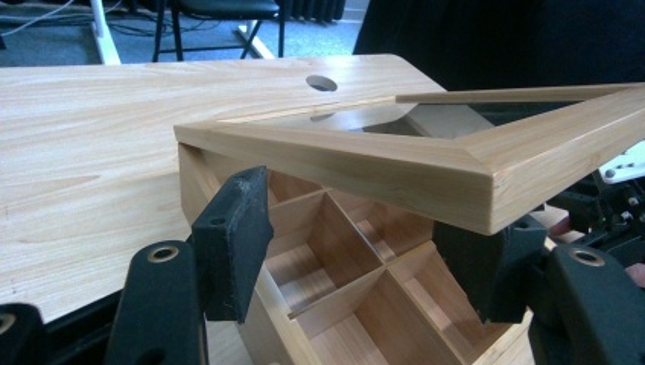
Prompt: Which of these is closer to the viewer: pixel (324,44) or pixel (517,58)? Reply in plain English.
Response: Pixel (517,58) is closest.

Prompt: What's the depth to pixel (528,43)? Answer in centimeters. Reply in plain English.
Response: Roughly 112.8 cm from the viewpoint.

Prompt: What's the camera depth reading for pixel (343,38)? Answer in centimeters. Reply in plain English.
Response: 227.7 cm.

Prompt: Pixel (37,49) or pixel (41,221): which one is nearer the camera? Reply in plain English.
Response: It looks like pixel (41,221) is nearer.

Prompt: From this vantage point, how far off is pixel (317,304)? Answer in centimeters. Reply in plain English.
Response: Estimated at 17.8 cm.

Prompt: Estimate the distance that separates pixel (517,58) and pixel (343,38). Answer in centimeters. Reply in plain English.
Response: My estimate is 135.5 cm.

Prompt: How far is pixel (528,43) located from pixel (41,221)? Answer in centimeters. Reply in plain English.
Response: I get 137.8 cm.

